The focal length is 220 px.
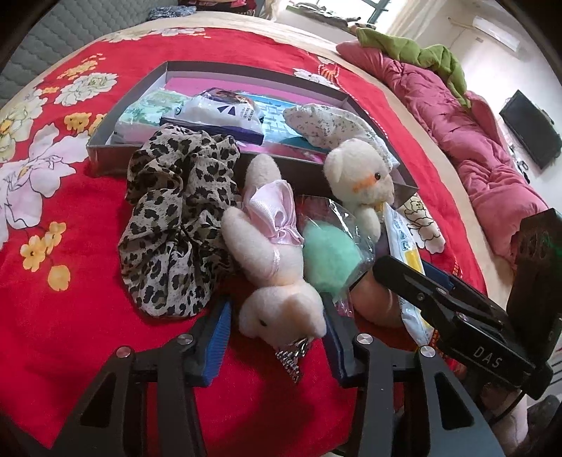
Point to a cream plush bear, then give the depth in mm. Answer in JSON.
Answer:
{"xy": [361, 175], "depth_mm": 118}

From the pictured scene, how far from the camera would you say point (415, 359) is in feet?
0.21

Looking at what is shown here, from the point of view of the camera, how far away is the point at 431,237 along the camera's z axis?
20.0 centimetres

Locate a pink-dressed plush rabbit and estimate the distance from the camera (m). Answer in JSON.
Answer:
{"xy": [274, 266], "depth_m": 0.091}

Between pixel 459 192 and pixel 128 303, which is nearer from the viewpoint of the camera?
pixel 128 303

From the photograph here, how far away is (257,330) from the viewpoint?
0.10 metres

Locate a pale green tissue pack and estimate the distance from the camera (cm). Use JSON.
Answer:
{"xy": [147, 109], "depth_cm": 13.2}

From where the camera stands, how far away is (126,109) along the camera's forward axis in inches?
5.03

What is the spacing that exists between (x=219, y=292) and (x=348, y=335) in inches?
2.87

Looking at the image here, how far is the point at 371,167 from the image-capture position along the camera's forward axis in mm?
122

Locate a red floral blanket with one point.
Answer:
(63,337)

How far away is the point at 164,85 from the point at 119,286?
0.889ft

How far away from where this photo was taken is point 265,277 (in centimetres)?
9.2

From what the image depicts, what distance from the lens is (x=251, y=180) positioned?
0.11 m

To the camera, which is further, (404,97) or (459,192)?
(404,97)

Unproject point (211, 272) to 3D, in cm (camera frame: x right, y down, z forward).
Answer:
(-3.4, 1.7, 10.9)

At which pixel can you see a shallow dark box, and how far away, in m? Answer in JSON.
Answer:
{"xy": [105, 150], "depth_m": 0.102}

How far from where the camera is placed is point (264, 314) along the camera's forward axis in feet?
0.31

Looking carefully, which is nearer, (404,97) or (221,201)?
(221,201)

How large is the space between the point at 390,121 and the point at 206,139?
45.3 centimetres

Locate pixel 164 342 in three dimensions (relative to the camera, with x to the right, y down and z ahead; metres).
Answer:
(-0.060, 0.054, 0.095)

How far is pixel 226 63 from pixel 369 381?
36.0cm

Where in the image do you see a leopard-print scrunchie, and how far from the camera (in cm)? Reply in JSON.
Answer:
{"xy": [172, 225], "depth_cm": 9.1}
